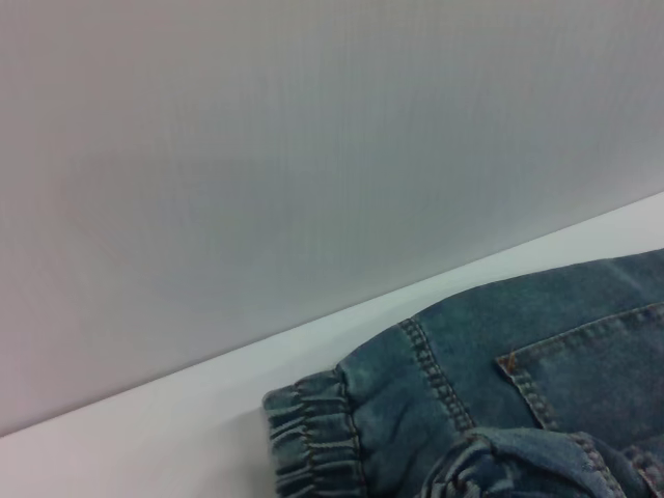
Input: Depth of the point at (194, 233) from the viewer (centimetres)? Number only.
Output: 29.4
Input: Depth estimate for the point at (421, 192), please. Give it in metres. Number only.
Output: 0.345
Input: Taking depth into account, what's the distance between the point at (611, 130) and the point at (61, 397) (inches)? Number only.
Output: 13.8
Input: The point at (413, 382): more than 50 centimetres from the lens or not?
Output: No.
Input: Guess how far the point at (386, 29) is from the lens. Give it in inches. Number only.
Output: 10.3
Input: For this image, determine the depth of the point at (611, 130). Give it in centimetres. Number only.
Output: 38.5
